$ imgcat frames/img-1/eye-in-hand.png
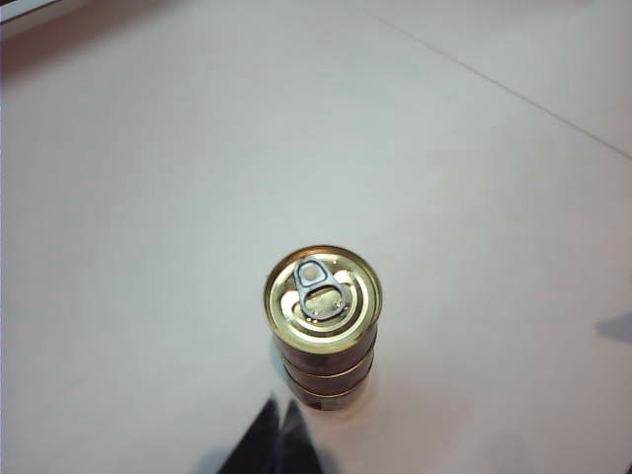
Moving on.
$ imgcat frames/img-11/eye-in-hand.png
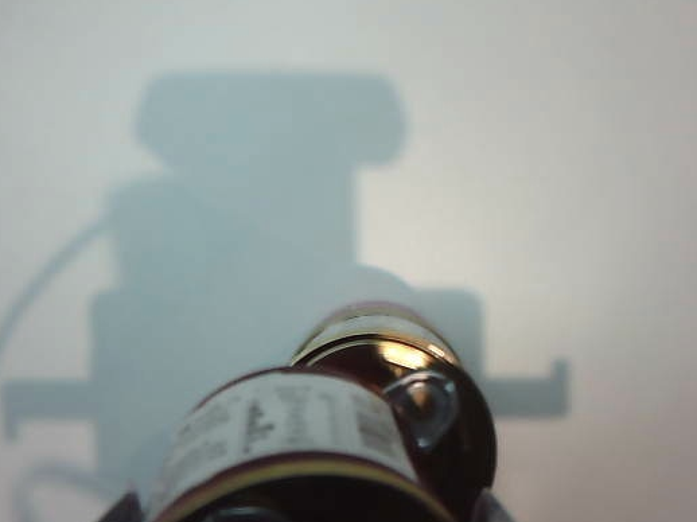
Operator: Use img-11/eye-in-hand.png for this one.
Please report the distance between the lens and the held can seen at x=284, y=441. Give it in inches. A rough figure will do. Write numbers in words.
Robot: Four inches
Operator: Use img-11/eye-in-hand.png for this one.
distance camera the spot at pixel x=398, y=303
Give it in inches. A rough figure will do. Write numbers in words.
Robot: Eight inches
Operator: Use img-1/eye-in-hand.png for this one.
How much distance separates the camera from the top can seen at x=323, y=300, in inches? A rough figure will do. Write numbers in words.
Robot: Eight inches
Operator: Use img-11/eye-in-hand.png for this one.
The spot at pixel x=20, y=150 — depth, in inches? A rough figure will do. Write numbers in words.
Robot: Eight inches
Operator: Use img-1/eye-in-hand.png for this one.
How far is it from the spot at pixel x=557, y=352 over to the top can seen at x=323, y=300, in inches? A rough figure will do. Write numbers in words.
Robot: Seven inches
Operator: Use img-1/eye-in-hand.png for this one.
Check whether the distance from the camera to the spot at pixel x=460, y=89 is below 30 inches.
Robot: Yep
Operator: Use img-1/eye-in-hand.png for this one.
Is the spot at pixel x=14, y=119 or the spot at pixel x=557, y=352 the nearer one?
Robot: The spot at pixel x=557, y=352
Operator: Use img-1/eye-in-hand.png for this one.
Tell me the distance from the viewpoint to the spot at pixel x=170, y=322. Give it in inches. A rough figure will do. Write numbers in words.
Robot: Twelve inches
